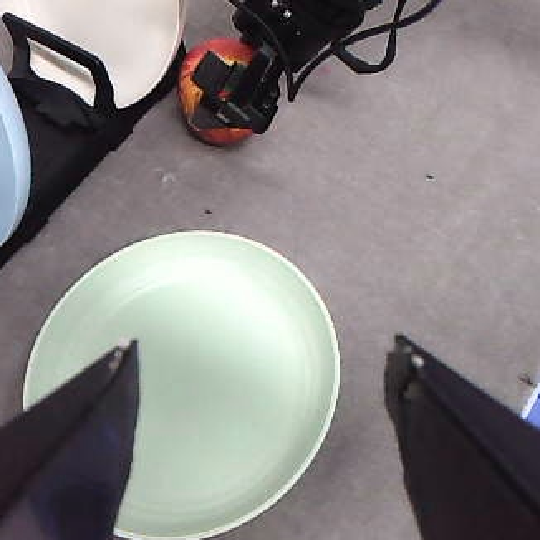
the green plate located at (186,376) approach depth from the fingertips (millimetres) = 310
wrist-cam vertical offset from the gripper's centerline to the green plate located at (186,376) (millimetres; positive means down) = +204
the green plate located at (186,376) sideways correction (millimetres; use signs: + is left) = +51
